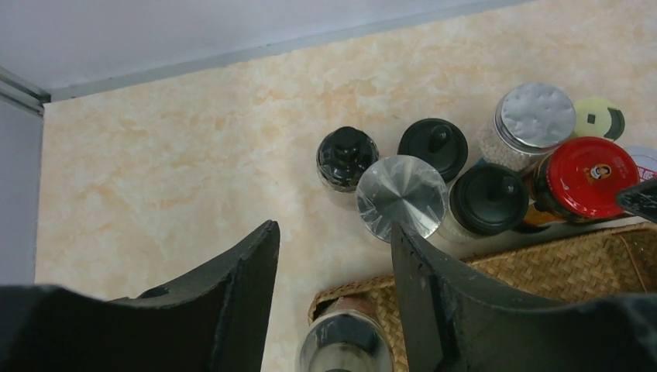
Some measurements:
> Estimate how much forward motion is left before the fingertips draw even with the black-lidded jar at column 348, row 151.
Approx. 12.3 cm
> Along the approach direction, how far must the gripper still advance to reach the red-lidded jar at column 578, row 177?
Approx. 9.2 cm
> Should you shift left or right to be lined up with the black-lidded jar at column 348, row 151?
Right
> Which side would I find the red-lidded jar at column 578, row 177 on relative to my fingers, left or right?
Right
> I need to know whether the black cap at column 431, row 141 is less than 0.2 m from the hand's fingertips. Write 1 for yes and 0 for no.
1
